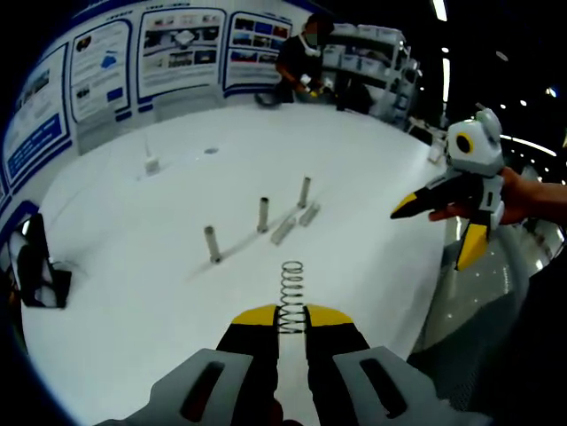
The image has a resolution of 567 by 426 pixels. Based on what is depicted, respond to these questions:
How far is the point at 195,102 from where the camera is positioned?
0.804 m

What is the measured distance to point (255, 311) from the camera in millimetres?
94

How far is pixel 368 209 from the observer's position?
35.7 cm

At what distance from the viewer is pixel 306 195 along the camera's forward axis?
12.47 inches

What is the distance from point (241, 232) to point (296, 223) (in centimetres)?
8.9

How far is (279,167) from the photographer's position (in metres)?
0.433

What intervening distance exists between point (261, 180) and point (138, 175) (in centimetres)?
31.7

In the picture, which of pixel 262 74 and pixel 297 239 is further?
pixel 262 74

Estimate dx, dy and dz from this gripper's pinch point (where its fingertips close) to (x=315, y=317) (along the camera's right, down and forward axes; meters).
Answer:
(0.012, -0.006, -0.027)

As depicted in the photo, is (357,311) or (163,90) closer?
(357,311)

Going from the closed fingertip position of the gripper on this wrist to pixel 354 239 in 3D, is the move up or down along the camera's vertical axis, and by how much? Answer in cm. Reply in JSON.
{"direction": "up", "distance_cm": 2.3}

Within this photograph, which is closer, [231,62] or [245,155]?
[245,155]

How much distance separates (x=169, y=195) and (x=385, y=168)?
2.007ft

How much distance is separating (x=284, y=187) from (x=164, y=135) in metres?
0.555

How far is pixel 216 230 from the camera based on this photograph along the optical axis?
0.270 metres

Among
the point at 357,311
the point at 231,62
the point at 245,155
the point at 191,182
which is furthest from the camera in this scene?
the point at 231,62

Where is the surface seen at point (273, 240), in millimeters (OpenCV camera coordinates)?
(-19, 32, 266)

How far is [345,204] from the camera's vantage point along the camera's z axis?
358 millimetres

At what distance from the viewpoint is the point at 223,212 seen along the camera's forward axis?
0.299 m

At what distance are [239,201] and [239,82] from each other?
2.258 metres

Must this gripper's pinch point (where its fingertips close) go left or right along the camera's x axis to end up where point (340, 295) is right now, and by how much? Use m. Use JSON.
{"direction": "right", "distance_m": 0.065}

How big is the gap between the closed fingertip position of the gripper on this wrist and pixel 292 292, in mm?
104

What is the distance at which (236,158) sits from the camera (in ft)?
1.459

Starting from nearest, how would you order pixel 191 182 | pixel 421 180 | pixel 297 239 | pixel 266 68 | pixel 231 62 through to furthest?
pixel 297 239, pixel 191 182, pixel 421 180, pixel 231 62, pixel 266 68

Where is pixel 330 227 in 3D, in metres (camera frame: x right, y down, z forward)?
(0.072, 0.017, 0.306)

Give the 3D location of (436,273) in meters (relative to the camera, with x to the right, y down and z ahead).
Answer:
(0.271, 0.102, 0.250)

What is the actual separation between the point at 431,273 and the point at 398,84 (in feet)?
10.993
